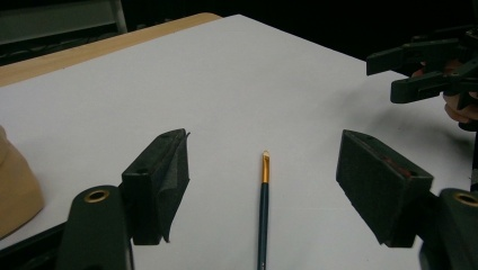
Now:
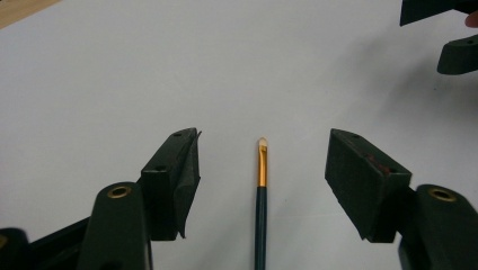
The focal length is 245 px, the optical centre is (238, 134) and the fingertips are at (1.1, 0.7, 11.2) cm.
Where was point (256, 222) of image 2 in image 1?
[260, 219]
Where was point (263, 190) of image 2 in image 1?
[265, 188]
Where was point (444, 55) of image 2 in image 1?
[392, 91]
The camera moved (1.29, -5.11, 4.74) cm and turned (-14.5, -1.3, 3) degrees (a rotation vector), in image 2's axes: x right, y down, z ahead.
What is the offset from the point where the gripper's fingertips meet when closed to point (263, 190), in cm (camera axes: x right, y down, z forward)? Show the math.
Match in image 1: (265, 188)
Lens distortion: small
Without the rotation = (265, 188) rotated by (14.5, 1.3, -3) degrees = (271, 124)
Parallax in y = 124 - 190 = -66 px
Pixels from centre = 124 - 134 = -10 px
Depth = (focal length * move down - pixels from centre * move ahead) / parallax = (245 * (-5.11) - (-10) * 4.74) / (-66) = (-1251.95 - (-47.4)) / (-66) = -1204.55 / (-66) = 18.3 cm
Right of the camera = (x - centre x) * depth / focal length = (263 - 238) * 18.3 / 245 = 1.9 cm
Down from the camera = (y - centre y) * depth / focal length = (190 - 134) * 18.3 / 245 = 4.2 cm
Offset = (right, down, depth) - fingertips = (1.9, 4.2, 18.3) - (1.1, 0.7, 11.2) = (0.8, 3.5, 7.1) cm
Between the fingers? no
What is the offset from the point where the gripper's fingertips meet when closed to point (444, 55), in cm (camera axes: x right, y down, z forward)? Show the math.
Match in image 1: (392, 91)
Lens distortion: small
Without the rotation = (392, 91) rotated by (14.5, 1.3, -3) degrees = (409, 12)
Parallax in y = 12 - 55 = -43 px
Pixels from centre = 12 - 134 = -122 px
Depth = (focal length * move down - pixels from centre * move ahead) / parallax = (245 * (-5.11) - (-122) * 4.74) / (-43) = (-1251.95 - (-578.28)) / (-43) = -673.67 / (-43) = 15.7 cm
Right of the camera ≈ 13.4 cm
Down from the camera ≈ -5.1 cm
Offset = (right, down, depth) - fingertips = (13.4, -5.1, 15.7) - (1.1, 0.7, 11.2) = (12.3, -5.8, 4.5) cm
Between the fingers? no
